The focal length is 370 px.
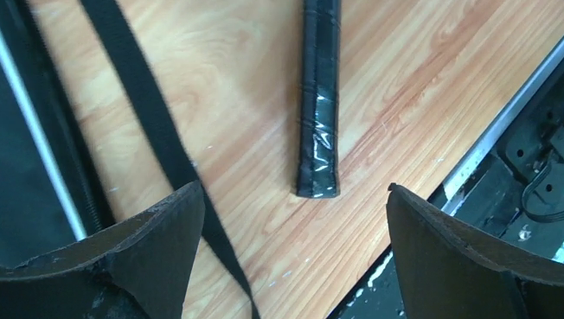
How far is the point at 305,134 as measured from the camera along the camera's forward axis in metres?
0.224

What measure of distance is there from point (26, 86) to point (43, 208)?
6.2cm

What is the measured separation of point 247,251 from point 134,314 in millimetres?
158

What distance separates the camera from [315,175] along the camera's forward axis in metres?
0.223

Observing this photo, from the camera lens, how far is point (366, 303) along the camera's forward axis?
26.4 cm

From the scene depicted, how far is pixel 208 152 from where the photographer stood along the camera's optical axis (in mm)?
233

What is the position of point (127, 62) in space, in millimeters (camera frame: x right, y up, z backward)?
(-89, 56, -219)

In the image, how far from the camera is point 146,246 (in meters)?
0.093

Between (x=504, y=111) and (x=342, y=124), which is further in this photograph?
(x=504, y=111)

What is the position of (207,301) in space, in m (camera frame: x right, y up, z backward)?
(-0.047, -0.089, -0.240)

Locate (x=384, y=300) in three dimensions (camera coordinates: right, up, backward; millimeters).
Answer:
(74, -101, -267)

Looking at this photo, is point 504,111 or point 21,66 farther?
point 504,111

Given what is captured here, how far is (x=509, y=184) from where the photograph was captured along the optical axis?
0.932ft

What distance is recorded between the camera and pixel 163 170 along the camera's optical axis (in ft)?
0.746

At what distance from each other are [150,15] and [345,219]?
178 mm

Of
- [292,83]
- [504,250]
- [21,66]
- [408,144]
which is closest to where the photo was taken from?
[504,250]

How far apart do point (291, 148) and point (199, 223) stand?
11.2 centimetres

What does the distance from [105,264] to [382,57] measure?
0.225m

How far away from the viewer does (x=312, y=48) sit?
221 mm

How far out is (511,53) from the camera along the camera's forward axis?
0.902ft

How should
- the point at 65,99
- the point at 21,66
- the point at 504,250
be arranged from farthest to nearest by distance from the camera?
the point at 65,99 > the point at 21,66 > the point at 504,250

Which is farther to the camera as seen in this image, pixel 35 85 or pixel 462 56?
pixel 462 56

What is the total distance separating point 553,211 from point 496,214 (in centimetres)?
5.1
